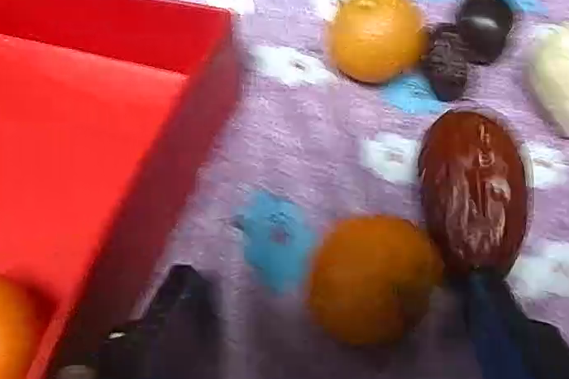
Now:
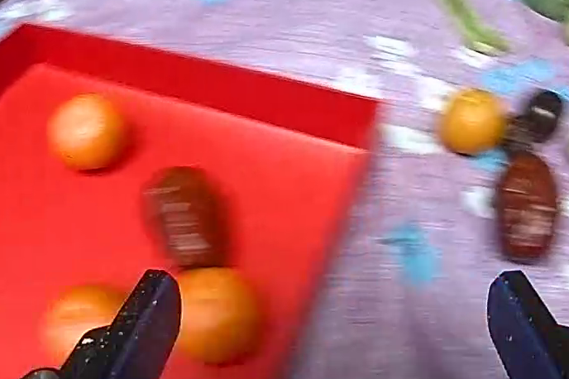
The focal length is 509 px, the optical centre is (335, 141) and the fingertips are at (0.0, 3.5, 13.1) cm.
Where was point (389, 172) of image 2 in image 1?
[255, 114]
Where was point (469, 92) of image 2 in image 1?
out of view
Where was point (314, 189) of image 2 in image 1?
[117, 136]
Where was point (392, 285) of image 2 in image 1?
[240, 295]
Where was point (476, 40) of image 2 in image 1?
out of view
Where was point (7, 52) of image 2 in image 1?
out of view
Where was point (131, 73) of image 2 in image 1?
out of view
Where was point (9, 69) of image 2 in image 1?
out of view
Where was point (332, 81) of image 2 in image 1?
out of view
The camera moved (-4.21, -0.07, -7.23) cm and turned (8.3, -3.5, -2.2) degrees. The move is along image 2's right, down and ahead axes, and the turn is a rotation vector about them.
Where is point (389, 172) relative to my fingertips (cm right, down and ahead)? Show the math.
Same point in image 1: (255, 114)
Lens distortion: small
Corrected for the turn = (255, 114) rotated by (-8.3, 3.5, 2.2) degrees = (286, 185)
Disparity in x = 286 - 389 = -103 px
Pixels from centre = 286 - 335 = -49 px
Depth = (focal length * move right - pixels from centre * move ahead) / disparity = (509 * (-4.21) - (-49) * (-7.23)) / (-103) = (-2142.89 - 354.27) / (-103) = -2497.16 / (-103) = 24.2 cm
Right of the camera = (x - centre x) * depth / focal length = (389 - 335) * 24.2 / 509 = 2.6 cm
Down from the camera = (y - centre y) * depth / focal length = (172 - 141) * 24.2 / 509 = 1.5 cm
Offset = (right, down, depth) - fingertips = (2.6, 1.5, 24.2) - (0.0, 3.5, 13.1) = (2.6, -2.0, 11.1) cm
If I closed now, would that point be between the fingertips? no
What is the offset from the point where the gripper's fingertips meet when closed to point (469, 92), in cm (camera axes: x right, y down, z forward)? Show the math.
Same point in image 1: out of view, so can't triangulate
Estimated depth ~ 24.2 cm
Right of the camera = (x - centre x) * depth / focal length = (469 - 335) * 24.2 / 509 = 6.4 cm
Down from the camera = (y - centre y) * depth / focal length = (92 - 141) * 24.2 / 509 = -2.3 cm
Offset = (right, down, depth) - fingertips = (6.4, -2.3, 24.2) - (0.0, 3.5, 13.1) = (6.4, -5.8, 11.1) cm
If I closed now, would that point be between the fingertips? no
